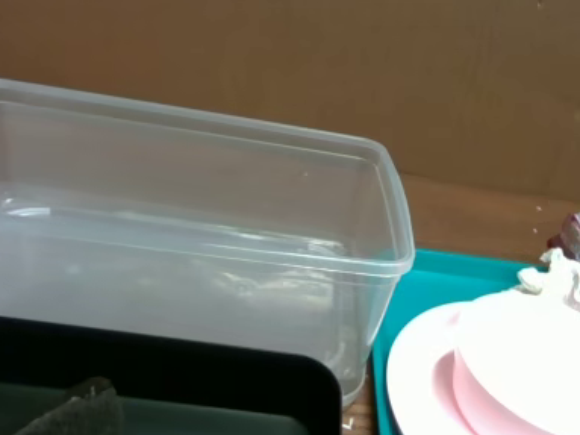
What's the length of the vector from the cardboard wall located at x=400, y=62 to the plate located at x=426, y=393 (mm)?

~388 millimeters

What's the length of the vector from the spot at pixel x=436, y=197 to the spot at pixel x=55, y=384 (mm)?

~432 millimeters

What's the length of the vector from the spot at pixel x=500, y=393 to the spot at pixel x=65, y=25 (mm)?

~565 millimeters

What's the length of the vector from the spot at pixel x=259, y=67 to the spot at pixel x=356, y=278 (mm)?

~388 millimeters

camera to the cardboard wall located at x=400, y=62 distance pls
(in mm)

~552 millimeters

